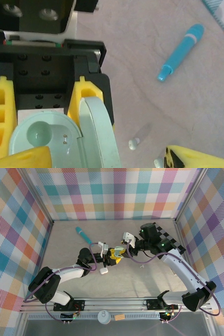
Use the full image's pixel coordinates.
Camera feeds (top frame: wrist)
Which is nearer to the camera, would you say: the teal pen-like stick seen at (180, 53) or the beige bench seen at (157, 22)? the teal pen-like stick
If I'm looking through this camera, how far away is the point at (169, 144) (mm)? 416 millimeters
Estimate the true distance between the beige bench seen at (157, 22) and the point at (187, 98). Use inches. 11 inches
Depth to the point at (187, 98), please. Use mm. 484 millimeters
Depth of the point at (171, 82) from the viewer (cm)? 50 centimeters
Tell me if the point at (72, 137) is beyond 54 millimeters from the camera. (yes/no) yes
